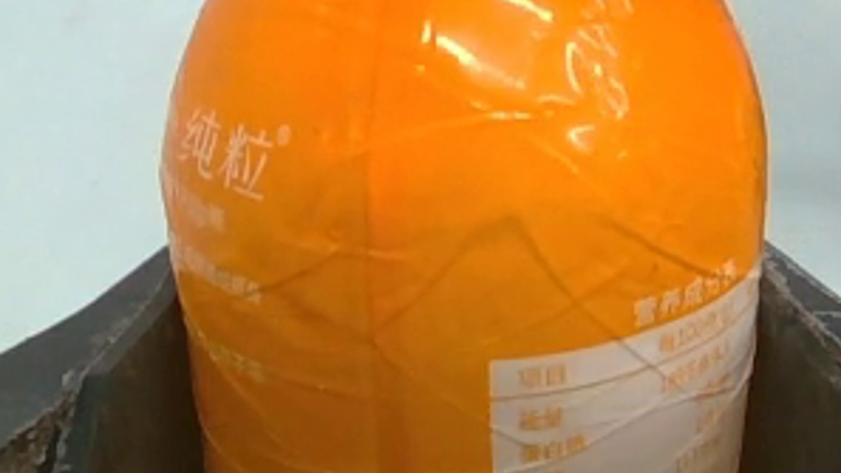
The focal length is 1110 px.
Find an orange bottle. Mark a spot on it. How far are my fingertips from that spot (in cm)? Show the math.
Where the fingertips would meet: pixel (477, 250), depth ≈ 14.9 cm
Orange bottle: pixel (426, 253), depth ≈ 9.1 cm
Forward = object depth - fingertip depth = 9.1 - 14.9 = -5.8 cm
Right of the fingertips ≈ -0.3 cm
Down from the fingertips ≈ -0.7 cm
Distance = √(forward² + right² + down²) = √((-5.8)² + (-0.3)² + (-0.7)²) = 5.8 cm
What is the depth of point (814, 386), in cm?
10.1
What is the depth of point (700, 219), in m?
0.099
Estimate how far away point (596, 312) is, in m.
0.094
